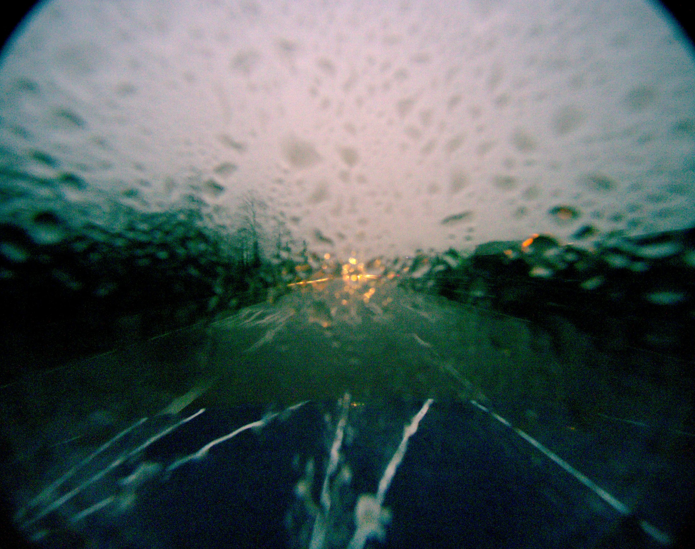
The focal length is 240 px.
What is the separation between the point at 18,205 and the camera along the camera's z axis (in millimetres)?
25515

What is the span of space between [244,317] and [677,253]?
26740 mm

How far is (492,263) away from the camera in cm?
3600

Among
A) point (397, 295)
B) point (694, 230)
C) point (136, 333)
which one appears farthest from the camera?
point (694, 230)

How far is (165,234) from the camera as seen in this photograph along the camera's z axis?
1266cm

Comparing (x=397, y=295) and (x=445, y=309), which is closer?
(x=445, y=309)

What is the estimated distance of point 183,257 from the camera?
12588mm

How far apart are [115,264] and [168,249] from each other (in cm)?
1303

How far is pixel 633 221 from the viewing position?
209 cm

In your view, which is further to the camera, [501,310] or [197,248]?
[197,248]

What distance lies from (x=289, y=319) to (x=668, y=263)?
24.4 metres

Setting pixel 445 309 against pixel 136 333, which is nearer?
pixel 136 333

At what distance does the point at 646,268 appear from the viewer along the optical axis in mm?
16777

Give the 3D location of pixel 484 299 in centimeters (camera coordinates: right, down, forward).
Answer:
(672, 110, 1213)

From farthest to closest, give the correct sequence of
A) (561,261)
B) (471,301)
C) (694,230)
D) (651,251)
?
1. (694,230)
2. (561,261)
3. (651,251)
4. (471,301)

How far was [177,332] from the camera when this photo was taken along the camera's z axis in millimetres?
8178

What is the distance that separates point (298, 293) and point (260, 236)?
102 ft

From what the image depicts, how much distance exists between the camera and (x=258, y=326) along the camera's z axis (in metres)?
8.58

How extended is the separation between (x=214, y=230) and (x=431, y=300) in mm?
39362

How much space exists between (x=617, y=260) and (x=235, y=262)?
6065 cm

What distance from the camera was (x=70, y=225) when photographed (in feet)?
113

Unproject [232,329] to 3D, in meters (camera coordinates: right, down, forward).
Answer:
(-3.97, 1.77, 8.34)

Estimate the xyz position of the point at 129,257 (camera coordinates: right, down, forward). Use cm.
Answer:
(-3636, -332, 4042)
